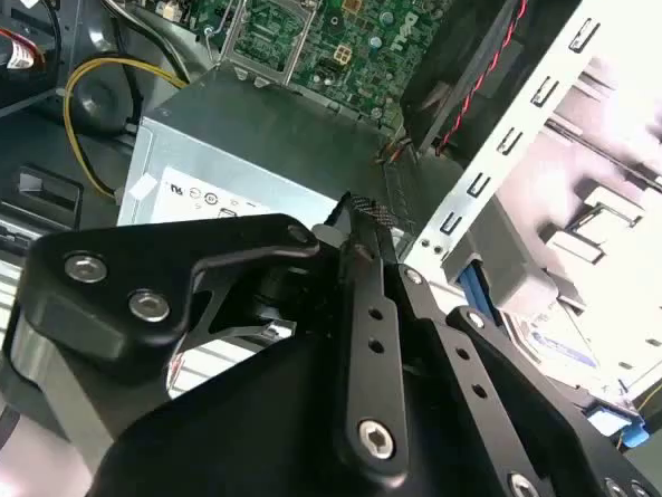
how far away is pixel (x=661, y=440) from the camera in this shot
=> 174.7 cm or so.
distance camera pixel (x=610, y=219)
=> The depth is 36.9 cm.
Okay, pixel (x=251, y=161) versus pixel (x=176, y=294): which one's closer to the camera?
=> Pixel (x=176, y=294) is in front.
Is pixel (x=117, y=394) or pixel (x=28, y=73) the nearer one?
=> Pixel (x=117, y=394) is in front.
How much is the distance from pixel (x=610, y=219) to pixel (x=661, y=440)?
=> That's roughly 192.3 cm.
